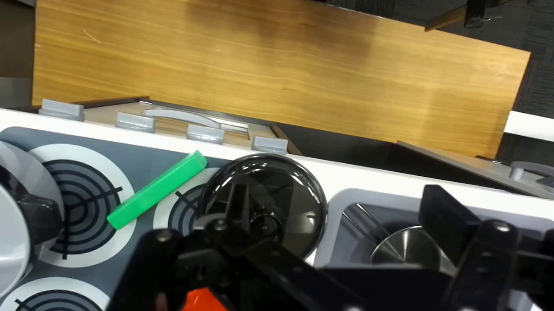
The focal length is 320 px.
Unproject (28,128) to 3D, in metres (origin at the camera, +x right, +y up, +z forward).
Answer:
(-0.208, 0.024, 0.266)

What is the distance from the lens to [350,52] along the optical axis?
0.793 m

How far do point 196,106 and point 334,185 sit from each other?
571 mm

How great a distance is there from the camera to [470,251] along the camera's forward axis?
0.094 m

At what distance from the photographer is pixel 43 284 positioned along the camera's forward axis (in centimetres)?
30.4

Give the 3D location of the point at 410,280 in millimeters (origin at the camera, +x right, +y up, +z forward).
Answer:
(38, -35, 91)

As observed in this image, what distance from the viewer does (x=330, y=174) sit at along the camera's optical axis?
305 mm

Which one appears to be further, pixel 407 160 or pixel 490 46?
pixel 490 46

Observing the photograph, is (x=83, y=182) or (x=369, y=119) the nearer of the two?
(x=83, y=182)

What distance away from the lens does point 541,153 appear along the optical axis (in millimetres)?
1036

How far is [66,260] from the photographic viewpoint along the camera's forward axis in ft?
0.986

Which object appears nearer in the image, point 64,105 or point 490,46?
point 64,105

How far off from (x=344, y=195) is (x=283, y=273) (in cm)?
23.1

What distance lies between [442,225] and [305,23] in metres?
0.719

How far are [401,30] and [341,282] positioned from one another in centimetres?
84.5

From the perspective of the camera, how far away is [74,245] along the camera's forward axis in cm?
29.9

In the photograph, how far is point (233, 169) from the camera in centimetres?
28.7
